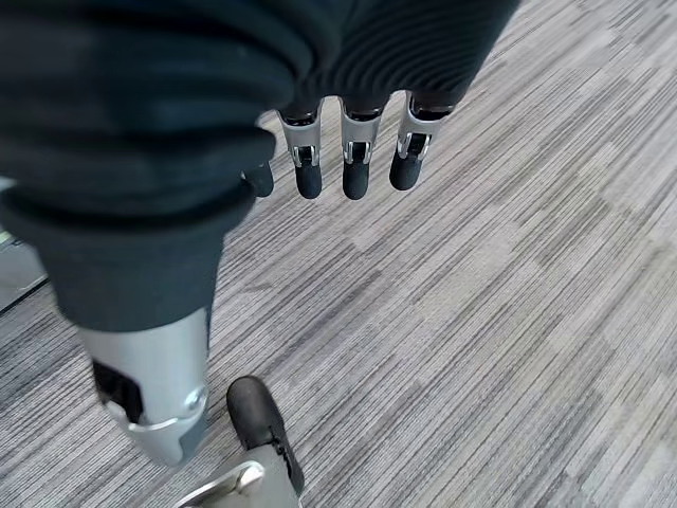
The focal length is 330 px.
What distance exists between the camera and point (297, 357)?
0.537 meters

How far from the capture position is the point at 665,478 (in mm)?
543

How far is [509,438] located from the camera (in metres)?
0.541

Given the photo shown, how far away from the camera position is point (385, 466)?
515 millimetres

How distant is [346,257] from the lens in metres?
0.586

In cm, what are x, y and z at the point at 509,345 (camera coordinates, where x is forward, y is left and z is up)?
(57.8, -32.3, -13.1)

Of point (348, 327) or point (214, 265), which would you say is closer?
point (214, 265)

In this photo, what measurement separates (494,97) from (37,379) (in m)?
0.973

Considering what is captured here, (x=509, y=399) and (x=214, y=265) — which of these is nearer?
(x=214, y=265)

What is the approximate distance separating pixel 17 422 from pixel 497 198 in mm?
868

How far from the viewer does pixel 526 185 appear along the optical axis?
66.6cm

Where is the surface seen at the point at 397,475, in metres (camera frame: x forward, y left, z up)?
(0.513, -0.116, -0.315)

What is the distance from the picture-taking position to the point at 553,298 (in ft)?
1.995

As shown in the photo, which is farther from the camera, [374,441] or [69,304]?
[374,441]

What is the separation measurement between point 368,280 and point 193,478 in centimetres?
39.7

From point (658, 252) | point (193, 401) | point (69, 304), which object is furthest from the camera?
point (658, 252)

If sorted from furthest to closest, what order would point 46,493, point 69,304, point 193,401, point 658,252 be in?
point 658,252 > point 46,493 > point 193,401 > point 69,304

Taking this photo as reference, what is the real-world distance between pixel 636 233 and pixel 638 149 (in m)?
0.207

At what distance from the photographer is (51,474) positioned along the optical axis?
0.458 meters

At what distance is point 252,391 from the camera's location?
0.492m

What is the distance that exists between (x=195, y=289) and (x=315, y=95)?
0.158 feet

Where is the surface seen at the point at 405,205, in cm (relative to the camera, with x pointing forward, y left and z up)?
(62.5, -15.7, 11.9)

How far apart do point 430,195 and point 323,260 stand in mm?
246
